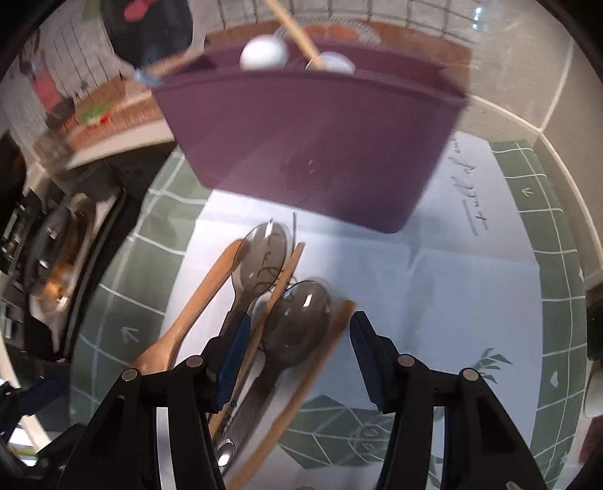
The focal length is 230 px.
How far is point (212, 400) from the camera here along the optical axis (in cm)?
6.0

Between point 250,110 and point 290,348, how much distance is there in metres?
0.129

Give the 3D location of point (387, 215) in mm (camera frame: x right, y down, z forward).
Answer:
(55, -26, 138)

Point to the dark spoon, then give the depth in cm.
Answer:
(297, 324), 12.6 cm

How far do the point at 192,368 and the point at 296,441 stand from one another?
79mm

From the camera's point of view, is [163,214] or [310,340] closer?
[310,340]

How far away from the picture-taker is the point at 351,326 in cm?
11.2

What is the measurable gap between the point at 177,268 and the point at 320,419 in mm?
139

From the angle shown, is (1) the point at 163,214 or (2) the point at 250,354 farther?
(1) the point at 163,214

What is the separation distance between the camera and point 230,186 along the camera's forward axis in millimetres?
171

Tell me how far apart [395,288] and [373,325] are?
0.090 ft

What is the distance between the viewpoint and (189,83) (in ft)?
0.291

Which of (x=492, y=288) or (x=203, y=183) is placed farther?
(x=203, y=183)

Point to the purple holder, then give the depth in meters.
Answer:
(312, 147), 0.111 meters

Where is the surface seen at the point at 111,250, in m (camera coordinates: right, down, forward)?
(-0.177, -0.006, 0.164)

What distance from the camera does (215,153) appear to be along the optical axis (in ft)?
0.460

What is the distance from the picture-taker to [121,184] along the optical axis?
0.188 metres

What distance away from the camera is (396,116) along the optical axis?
0.257 feet

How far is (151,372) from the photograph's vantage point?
0.374 feet
